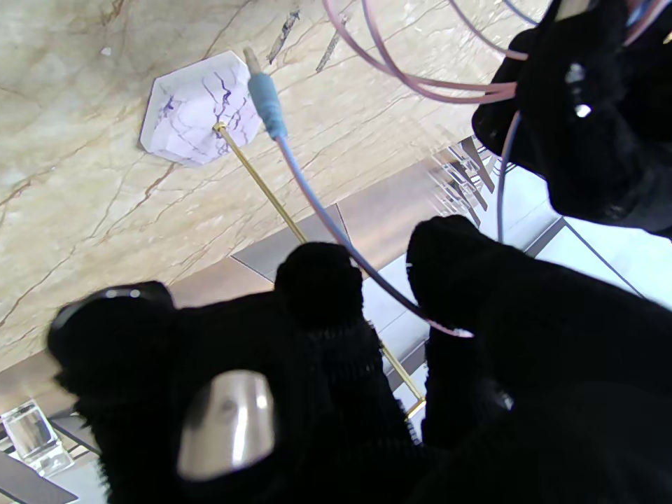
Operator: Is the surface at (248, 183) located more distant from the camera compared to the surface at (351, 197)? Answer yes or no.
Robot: no
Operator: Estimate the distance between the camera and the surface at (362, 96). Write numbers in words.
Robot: four hundred seven millimetres
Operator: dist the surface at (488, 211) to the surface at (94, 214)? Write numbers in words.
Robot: eight hundred twenty-nine millimetres
